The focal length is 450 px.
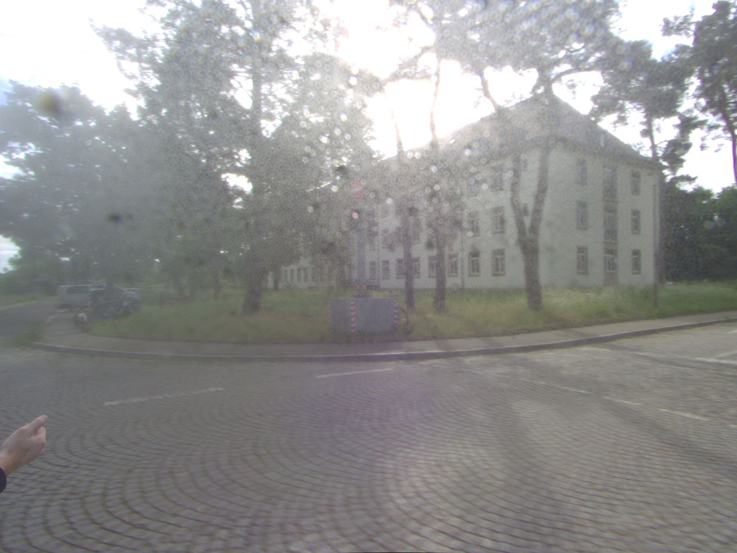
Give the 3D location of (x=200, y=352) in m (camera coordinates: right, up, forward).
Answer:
(-3.91, -1.70, 10.77)

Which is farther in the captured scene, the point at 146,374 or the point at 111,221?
the point at 111,221

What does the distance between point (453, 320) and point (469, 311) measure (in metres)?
5.29

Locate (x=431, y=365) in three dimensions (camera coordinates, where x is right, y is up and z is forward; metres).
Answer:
(1.23, -1.66, 8.73)

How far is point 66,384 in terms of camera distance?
25.0 feet

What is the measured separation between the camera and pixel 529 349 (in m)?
10.6

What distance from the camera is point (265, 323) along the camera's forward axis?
15392mm

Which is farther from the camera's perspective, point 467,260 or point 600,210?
point 467,260

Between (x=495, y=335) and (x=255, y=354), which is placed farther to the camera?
(x=495, y=335)

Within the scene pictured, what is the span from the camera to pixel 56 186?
81.3ft

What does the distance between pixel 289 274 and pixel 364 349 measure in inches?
2809

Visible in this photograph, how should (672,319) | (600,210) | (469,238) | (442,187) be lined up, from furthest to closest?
(469,238) > (600,210) > (672,319) > (442,187)

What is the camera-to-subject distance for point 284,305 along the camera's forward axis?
20.0 metres

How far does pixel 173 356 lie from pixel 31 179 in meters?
25.4

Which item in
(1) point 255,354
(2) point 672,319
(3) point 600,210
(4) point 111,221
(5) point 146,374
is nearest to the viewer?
(5) point 146,374

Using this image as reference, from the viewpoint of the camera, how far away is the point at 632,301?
1748 cm

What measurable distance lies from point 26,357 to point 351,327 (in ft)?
24.6

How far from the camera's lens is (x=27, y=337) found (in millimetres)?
15520

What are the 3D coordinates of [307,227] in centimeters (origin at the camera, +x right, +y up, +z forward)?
(-244, 189, 1843)

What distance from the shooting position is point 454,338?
11.9 m

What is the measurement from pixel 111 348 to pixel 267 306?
30.7 ft

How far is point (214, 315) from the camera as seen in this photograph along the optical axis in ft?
57.9

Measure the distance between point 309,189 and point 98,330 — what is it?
8425 mm
